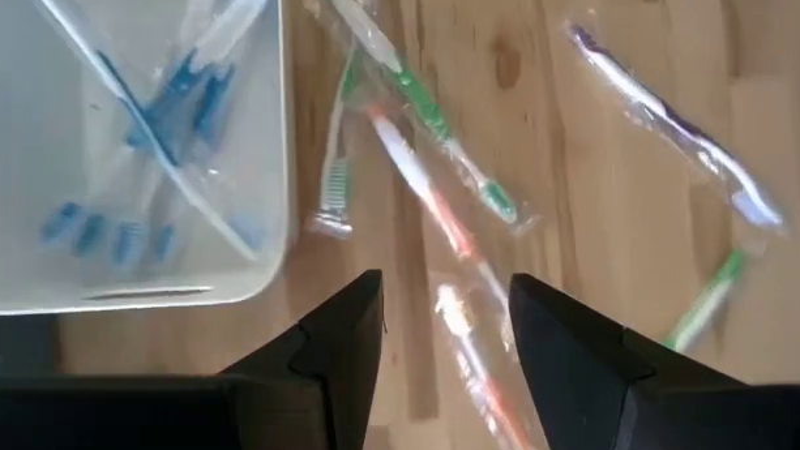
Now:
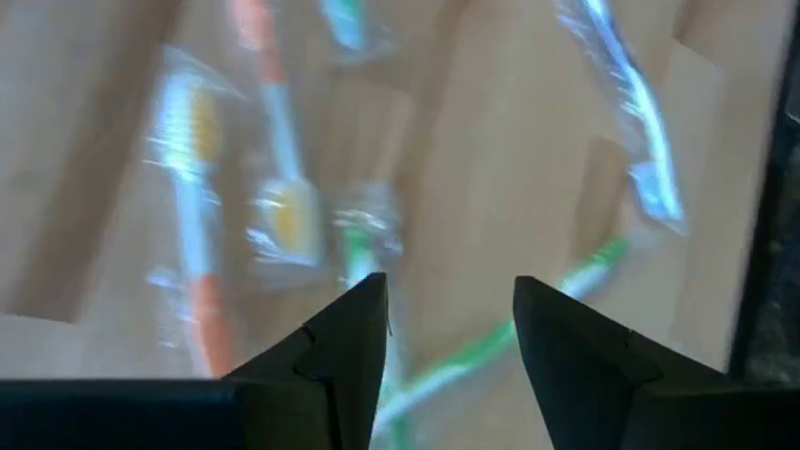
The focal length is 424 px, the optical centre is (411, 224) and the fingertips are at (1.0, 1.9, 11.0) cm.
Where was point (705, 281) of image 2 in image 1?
out of view
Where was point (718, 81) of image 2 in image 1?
[788, 93]
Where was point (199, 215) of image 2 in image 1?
[472, 348]
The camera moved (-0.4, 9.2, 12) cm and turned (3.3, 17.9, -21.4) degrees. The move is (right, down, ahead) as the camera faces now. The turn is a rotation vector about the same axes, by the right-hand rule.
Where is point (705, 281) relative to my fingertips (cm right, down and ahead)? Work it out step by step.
Same point in image 1: out of view, so can't triangulate
Depth by eye ≈ 24.0 cm
Right of the camera ≈ 16.9 cm
Down from the camera ≈ 3.2 cm
From the fingertips = (right, down, depth) - fingertips = (16.9, 3.2, 24.0) - (1.0, 1.9, 11.0) = (15.9, 1.3, 13.0) cm
Between the fingers? no
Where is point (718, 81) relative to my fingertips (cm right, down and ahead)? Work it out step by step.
Same point in image 1: (788, 93)
Lens distortion: small
Corrected for the turn = (788, 93) rotated by (-3.3, -17.9, 21.4) degrees = (610, 237)
Parallax in y = 237 - 81 = 156 px
Pixels from centre = 237 - 224 = 13 px
Depth = (focal length · move down - pixels from centre · move ahead) / parallax = (424 · 9.2 - 13 · 12) / 156 = (3900.8 - 156) / 156 = 3744.8 / 156 = 24.0 cm
Right of the camera ≈ 17.7 cm
Down from the camera ≈ -8.2 cm
From the fingertips = (right, down, depth) - fingertips = (17.7, -8.2, 24.0) - (1.0, 1.9, 11.0) = (16.7, -10.1, 13.0) cm
Between the fingers? no
